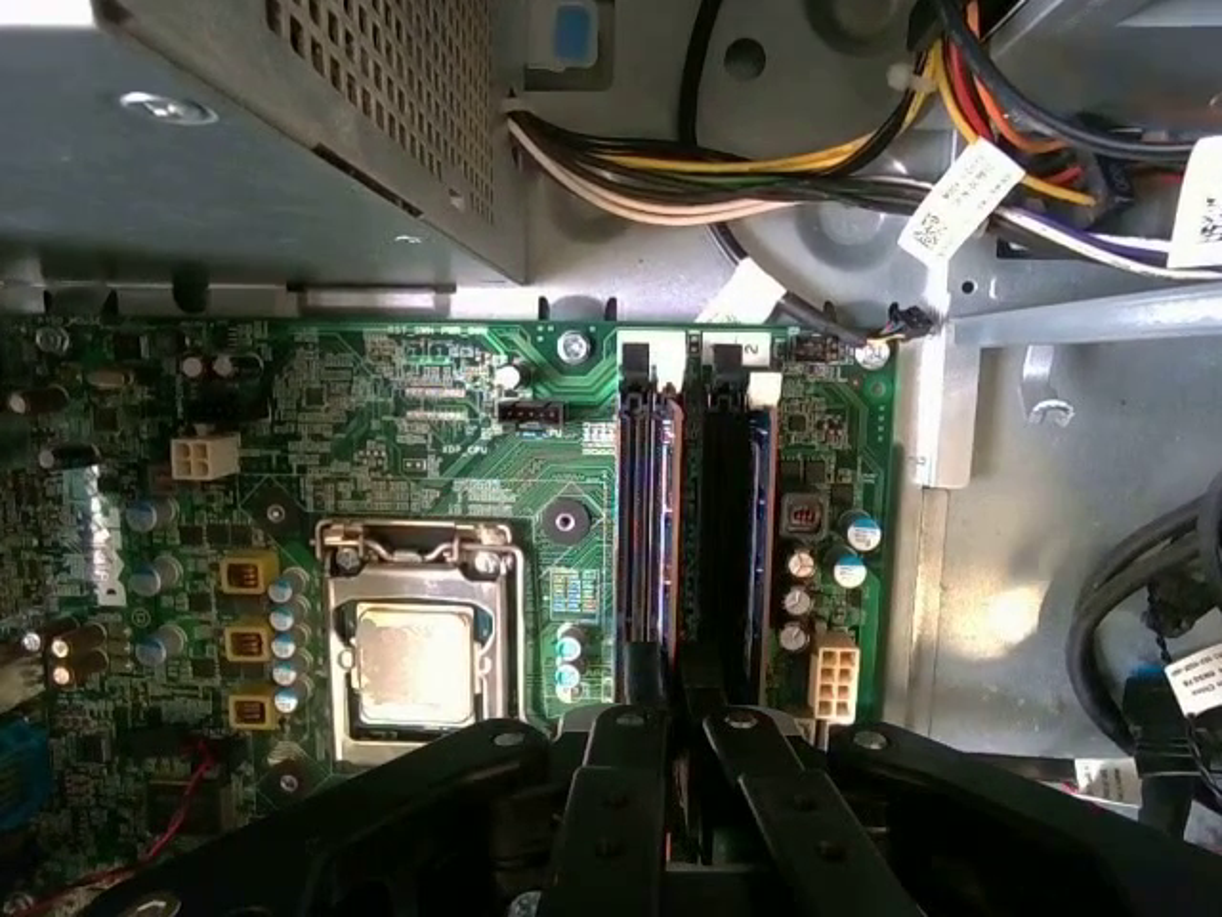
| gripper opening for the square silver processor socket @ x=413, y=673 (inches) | 1.2 |
